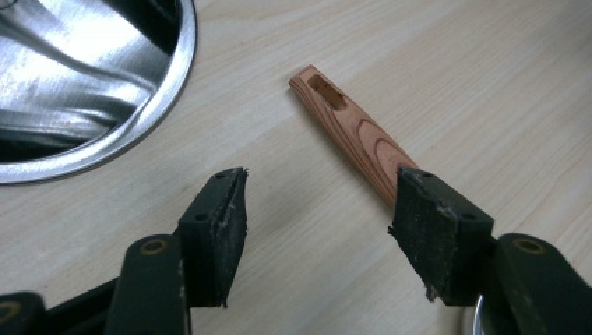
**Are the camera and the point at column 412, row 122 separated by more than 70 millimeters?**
Yes

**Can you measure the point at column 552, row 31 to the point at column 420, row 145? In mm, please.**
138 millimeters

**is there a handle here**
Yes

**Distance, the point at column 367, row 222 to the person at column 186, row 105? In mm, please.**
Not in view

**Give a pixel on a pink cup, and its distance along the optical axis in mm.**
Pink cup not visible

